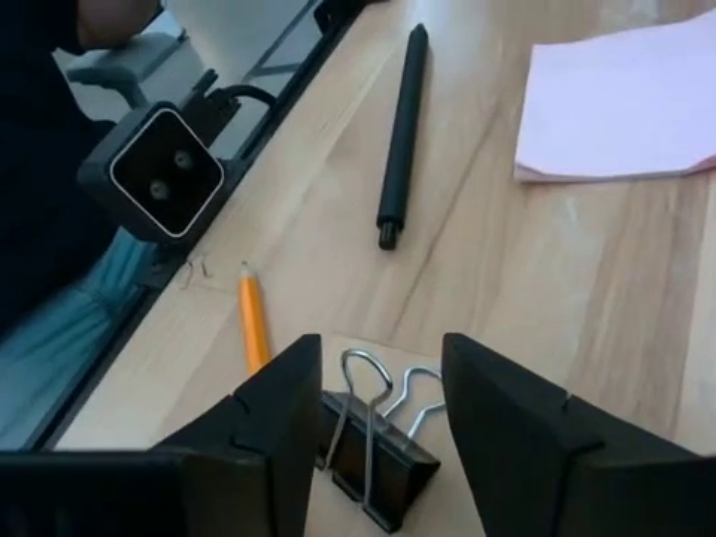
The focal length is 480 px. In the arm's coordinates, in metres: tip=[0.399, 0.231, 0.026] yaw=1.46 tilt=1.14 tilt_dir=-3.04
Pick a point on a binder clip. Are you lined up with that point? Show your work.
Binder clip: at (376, 449)
Where the gripper would land if lowered straight down: (421, 411)
Offset right in the picture ≈ -0.010 m
Offset up in the picture ≈ -0.012 m
Picture right, in the arm's axes = (cos(yaw), sin(yaw)) = (cos(1.46), sin(1.46)) = (0.111, 0.994)
Picture up, in the arm's axes = (-sin(yaw), cos(yaw)) = (-0.994, 0.111)
Move = offset right × picture right + offset up × picture up = -0.010 × (0.111, 0.994) + (-0.012) × (-0.994, 0.111) = (0.011, -0.011) m
Target = tip + move = (0.399, 0.231) + (0.011, -0.011) = (0.410, 0.220) m
Length of the move = √(0.011² + (-0.011)²) = 0.016 m
Lined up (within 0.02 m)? 0.016 < 0.02, so yes
